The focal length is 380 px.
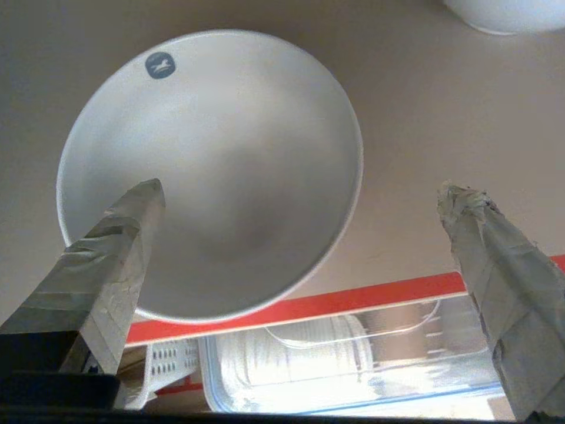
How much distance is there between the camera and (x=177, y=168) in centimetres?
20.0

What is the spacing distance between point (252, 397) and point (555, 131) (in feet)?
1.067

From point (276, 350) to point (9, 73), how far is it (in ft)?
1.052

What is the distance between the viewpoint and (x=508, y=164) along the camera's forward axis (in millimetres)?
196

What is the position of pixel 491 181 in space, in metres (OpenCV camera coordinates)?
(0.106, -0.015, 0.195)

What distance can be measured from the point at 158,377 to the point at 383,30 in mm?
419

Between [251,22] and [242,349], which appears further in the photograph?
[242,349]

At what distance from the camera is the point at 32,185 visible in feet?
0.739

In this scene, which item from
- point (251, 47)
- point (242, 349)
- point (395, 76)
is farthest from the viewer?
point (242, 349)

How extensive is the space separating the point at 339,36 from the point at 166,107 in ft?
0.385

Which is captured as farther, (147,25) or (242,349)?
(242,349)

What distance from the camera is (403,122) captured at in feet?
0.697

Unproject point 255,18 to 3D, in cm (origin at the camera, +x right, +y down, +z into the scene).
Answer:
(-1.8, -12.6, 24.6)

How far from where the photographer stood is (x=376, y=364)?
363 mm

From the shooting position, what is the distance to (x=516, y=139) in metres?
0.200

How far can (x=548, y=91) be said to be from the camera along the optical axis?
0.669 ft

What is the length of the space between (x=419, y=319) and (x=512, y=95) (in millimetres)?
252

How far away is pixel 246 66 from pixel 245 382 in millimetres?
303

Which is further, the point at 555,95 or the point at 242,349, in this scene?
the point at 242,349

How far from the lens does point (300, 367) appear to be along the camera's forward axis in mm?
370

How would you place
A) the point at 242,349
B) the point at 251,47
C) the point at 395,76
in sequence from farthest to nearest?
the point at 242,349
the point at 395,76
the point at 251,47

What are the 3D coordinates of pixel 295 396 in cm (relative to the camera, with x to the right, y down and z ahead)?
(1.1, 17.5, 35.8)

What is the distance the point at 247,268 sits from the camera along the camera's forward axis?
0.574ft
